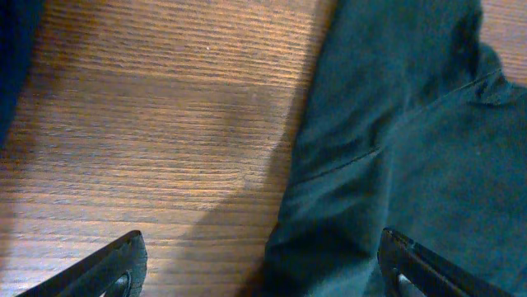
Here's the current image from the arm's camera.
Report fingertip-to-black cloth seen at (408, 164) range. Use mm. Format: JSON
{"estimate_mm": 98}

